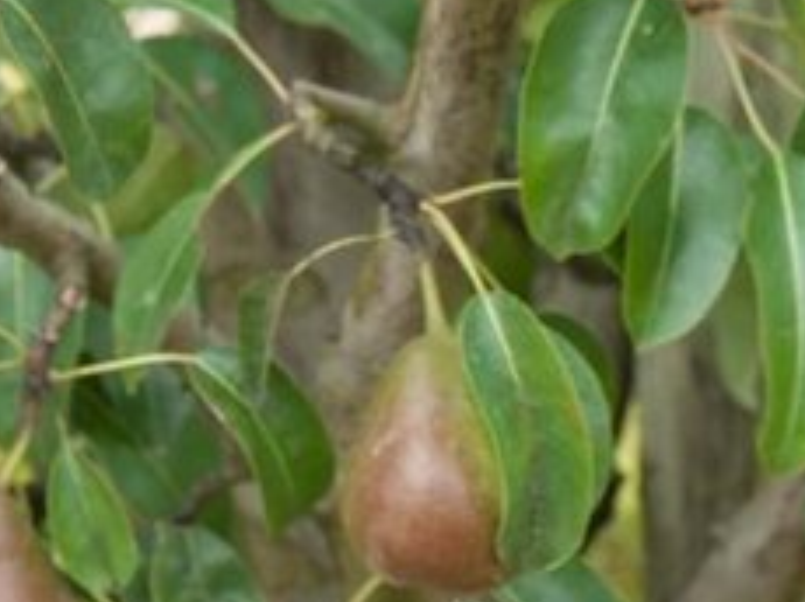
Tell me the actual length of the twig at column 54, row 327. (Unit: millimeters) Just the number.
51
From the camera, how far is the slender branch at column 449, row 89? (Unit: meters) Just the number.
1.302
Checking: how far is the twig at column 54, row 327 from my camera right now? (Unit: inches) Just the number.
51.3
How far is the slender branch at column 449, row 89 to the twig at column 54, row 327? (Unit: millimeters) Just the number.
134
